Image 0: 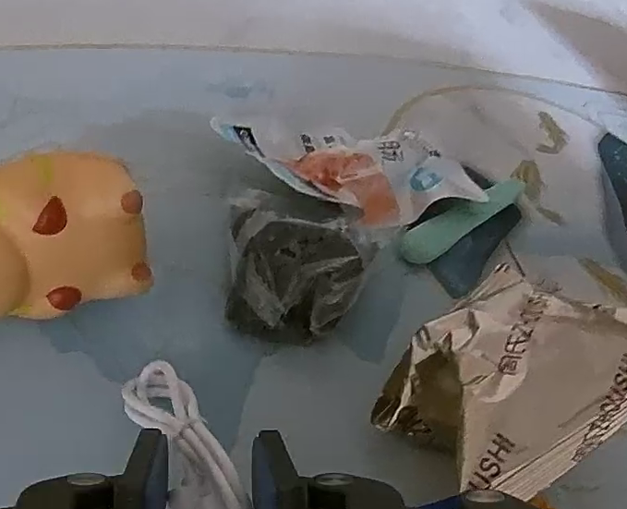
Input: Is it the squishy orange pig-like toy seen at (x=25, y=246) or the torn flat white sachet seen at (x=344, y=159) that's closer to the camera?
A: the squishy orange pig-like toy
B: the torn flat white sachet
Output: A
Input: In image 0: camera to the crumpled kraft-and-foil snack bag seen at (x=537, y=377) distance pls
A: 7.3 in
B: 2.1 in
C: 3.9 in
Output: A
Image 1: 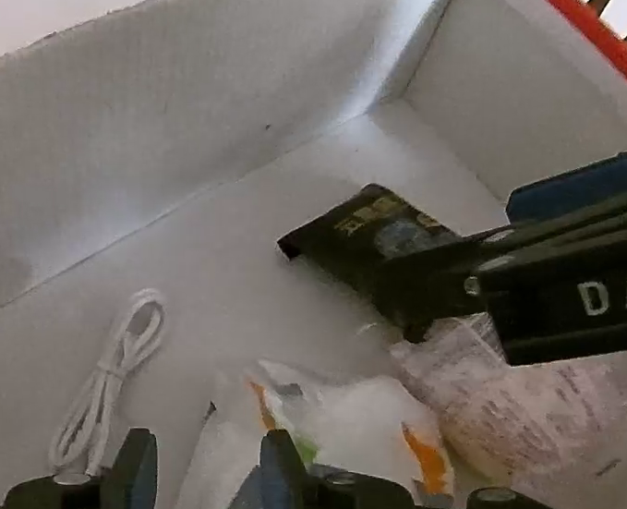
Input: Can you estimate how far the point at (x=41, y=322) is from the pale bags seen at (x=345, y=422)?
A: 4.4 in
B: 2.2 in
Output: A
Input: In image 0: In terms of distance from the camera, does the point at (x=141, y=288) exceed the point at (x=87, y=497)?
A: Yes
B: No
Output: A
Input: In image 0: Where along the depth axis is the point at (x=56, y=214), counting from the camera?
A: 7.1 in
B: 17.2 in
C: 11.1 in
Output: A
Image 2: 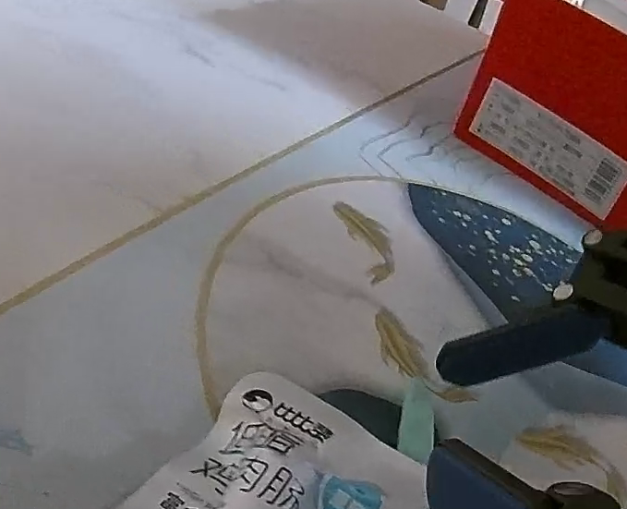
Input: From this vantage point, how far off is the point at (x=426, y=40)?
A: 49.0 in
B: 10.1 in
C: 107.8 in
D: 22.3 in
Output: D
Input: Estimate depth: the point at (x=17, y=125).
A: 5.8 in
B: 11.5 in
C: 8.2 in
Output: B
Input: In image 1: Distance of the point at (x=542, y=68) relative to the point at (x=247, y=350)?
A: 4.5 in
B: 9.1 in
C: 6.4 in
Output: C
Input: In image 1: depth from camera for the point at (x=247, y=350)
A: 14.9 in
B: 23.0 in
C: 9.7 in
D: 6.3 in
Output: C
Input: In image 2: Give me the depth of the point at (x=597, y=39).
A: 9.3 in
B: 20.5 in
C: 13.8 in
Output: C
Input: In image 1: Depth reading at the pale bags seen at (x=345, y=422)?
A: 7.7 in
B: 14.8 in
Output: A
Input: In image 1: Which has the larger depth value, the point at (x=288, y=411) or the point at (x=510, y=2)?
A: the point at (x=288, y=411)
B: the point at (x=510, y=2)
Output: B
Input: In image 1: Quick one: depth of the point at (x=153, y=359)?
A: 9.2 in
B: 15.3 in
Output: A
